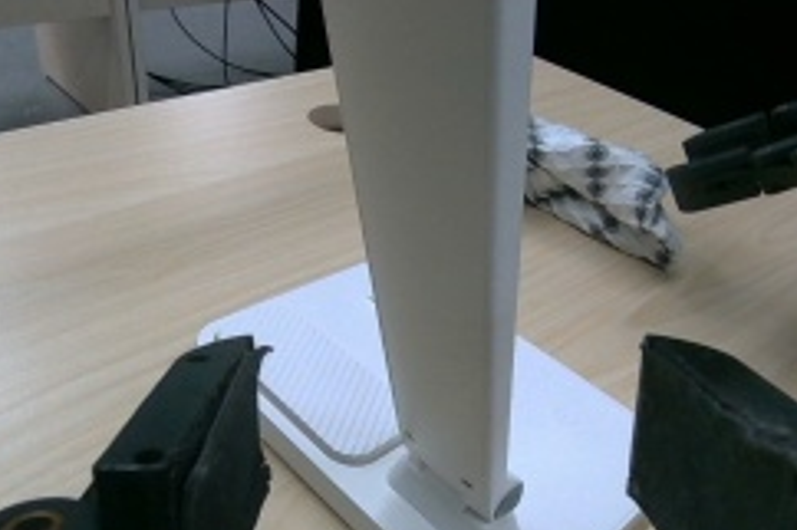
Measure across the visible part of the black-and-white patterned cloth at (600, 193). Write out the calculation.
Real span ≈ 5.0 cm
Opposite edges: (584, 228), (623, 148)
Span in pixels = √((623 - 584)² + (228 - 148)²) = 89 px
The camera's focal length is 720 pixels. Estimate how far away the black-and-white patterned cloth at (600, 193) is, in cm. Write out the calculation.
Depth = focal length · real span / span in pixels = 720 · 5.0 / 89 = 40.4 cm
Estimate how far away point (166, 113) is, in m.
0.485
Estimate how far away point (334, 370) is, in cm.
27.9
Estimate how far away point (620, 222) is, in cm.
39.7
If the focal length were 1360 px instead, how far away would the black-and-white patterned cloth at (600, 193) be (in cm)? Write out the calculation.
Depth = focal length · real span / span in pixels = 1360 · 5.0 / 89 = 76.4 cm
